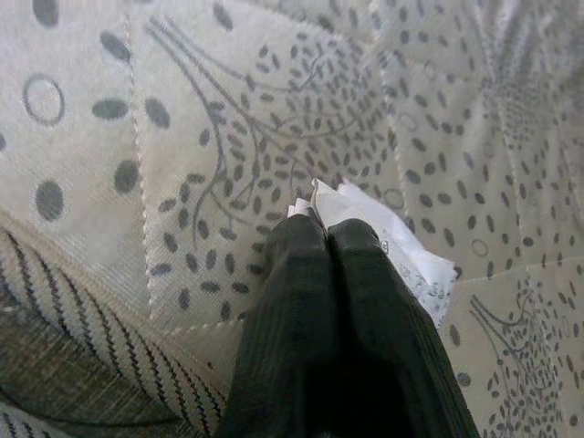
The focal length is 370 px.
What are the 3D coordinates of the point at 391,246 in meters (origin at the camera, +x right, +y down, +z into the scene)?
(0.033, 0.010, 0.124)

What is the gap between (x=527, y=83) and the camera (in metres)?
0.20

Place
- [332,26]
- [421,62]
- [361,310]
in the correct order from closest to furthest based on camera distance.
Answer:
[361,310] → [332,26] → [421,62]

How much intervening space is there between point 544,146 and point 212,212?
19.4 cm

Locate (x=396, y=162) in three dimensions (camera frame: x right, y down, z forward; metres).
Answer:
(0.037, -0.020, 0.134)

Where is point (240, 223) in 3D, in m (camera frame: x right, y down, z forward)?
(-0.014, 0.002, 0.097)

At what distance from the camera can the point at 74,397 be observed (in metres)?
0.07

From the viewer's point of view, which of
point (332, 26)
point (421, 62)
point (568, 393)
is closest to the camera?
point (332, 26)

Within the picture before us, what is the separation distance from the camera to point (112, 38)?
0.277 ft

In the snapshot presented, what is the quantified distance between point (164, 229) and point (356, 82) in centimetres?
8.3

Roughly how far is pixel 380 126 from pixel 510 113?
9.4 centimetres

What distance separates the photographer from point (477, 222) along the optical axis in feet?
0.51

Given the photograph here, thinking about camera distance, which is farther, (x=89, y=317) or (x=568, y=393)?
(x=568, y=393)

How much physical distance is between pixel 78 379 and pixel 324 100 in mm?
98

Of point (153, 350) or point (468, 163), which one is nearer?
point (153, 350)

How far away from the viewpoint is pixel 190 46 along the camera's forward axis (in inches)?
3.72

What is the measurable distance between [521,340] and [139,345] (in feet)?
0.50

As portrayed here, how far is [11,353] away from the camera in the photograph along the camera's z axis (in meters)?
0.07

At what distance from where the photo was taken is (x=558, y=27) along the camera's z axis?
246 mm

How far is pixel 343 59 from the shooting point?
0.413 ft

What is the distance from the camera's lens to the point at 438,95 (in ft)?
0.50

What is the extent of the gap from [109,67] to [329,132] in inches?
2.55

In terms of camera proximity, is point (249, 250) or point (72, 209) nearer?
point (72, 209)
